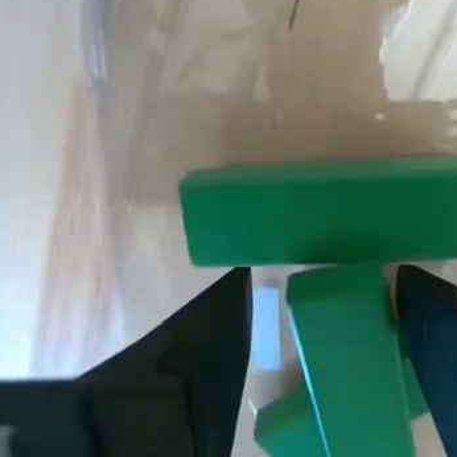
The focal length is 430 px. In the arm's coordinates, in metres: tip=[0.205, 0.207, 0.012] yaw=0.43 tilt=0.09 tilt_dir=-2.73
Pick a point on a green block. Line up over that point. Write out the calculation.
Green block: pixel (385, 210)
Where the gripper would land: (323, 287)
Error right in the picture ≈ 0.013 m
Error up in the picture ≈ 0.023 m
Picture right, in the arm's axes = (cos(yaw), sin(yaw)) = (cos(0.43), sin(0.43)) = (0.909, 0.417)
Picture up, in the arm's axes = (-sin(yaw), cos(yaw)) = (-0.417, 0.909)
Move = error right * picture right + error up * picture up = 0.013 * (0.909, 0.417) + 0.023 * (-0.417, 0.909) = (0.002, 0.026) m
Target = tip + move = (0.205, 0.207) + (0.002, 0.026) = (0.207, 0.233) m
Length of the move = sqrt(0.002^2 + 0.026^2) = 0.026 m
Lined up before moving (within 0.02 m)? 0.026 >= 0.02, so no
